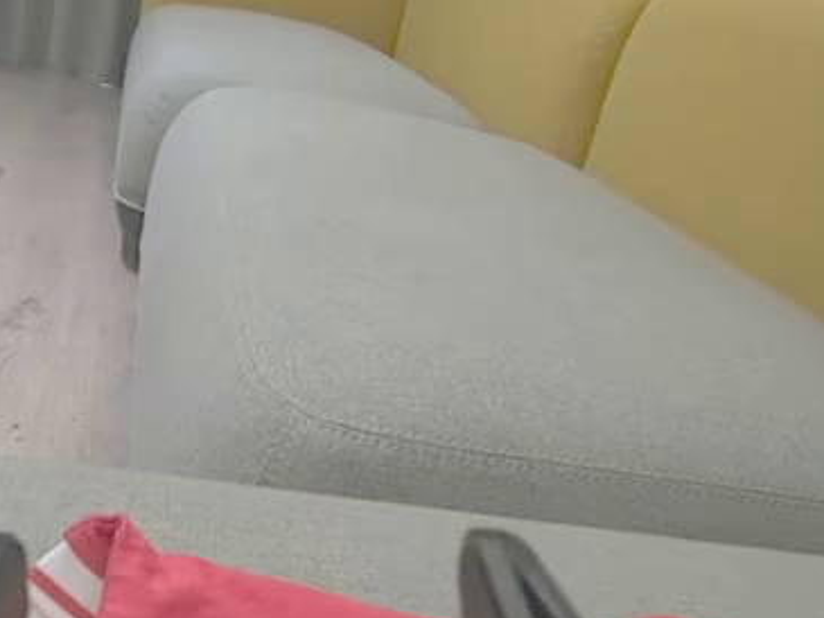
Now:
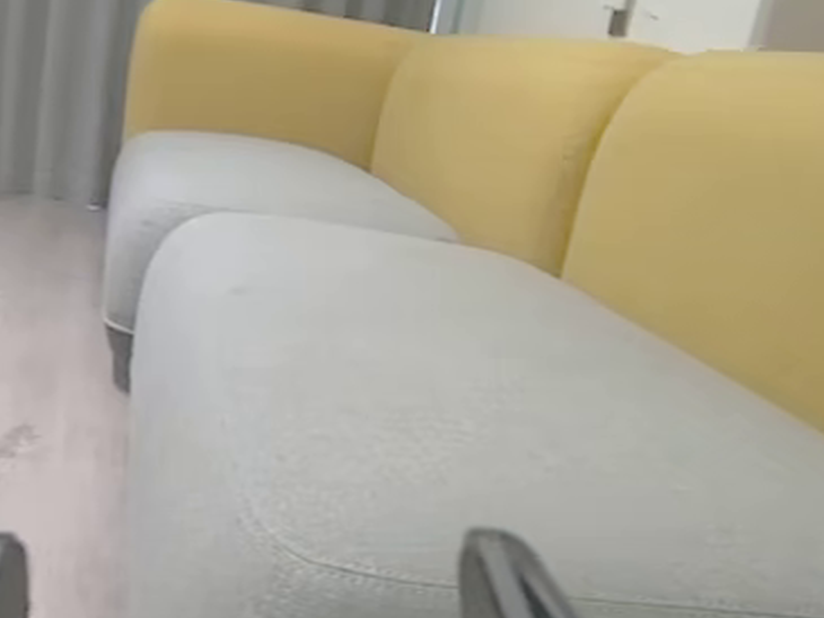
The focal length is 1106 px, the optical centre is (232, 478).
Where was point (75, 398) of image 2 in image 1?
[83, 275]
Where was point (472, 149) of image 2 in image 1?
[501, 36]
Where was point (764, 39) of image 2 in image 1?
out of view
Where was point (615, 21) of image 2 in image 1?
out of view
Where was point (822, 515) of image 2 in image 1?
out of view
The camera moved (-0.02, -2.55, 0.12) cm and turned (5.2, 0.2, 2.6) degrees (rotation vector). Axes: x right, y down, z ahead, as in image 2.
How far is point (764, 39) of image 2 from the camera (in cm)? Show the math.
Same point in image 1: out of view, so can't triangulate
Estimated depth ≈ 173.6 cm
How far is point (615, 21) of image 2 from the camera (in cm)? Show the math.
Same point in image 1: out of view, so can't triangulate
Estimated depth ≈ 223.4 cm
